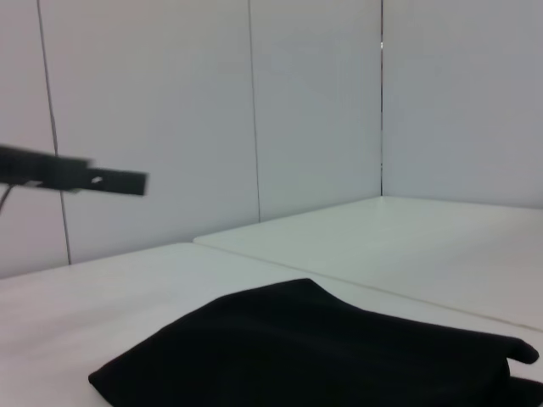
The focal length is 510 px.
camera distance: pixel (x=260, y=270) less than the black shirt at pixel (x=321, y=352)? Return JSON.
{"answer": false}
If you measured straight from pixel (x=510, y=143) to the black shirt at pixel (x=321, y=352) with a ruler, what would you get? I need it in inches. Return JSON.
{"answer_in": 31}
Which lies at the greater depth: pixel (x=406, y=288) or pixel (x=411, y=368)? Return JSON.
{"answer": "pixel (x=406, y=288)"}
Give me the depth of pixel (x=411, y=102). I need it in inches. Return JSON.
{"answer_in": 48}
